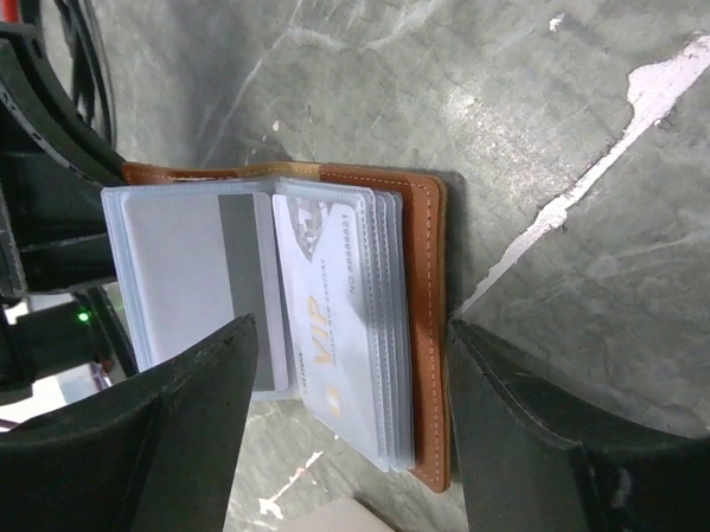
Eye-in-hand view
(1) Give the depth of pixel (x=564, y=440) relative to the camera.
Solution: 6.3 centimetres
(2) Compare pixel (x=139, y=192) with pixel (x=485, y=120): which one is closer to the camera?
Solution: Pixel (x=485, y=120)
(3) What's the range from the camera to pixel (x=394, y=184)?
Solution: 15.1 centimetres
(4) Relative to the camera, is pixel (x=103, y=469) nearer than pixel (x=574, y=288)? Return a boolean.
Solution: True
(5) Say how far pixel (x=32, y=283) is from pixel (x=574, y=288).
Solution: 21.2 centimetres
